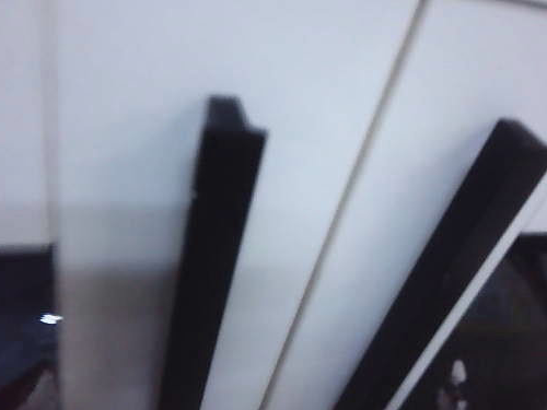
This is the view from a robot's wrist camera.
**Question:** Compute the depth of the spot at pixel (102, 173) in camera coordinates.
[A] 111 mm
[B] 58 mm
**Answer:** [A]

**Question:** How far does the spot at pixel (88, 116) lie from the point of view of this shot?
[A] 154 mm
[B] 102 mm
**Answer:** [B]

**Question:** What's the camera depth reading for the spot at pixel (270, 82)?
[A] 107 mm
[B] 152 mm
[C] 217 mm
**Answer:** [A]

**Question:** Depth of the spot at pixel (252, 80) from the viewer?
[A] 106 mm
[B] 227 mm
**Answer:** [A]

**Question:** how far away is the spot at pixel (227, 370) from the camera in this shot
[A] 263 mm
[B] 176 mm
**Answer:** [B]

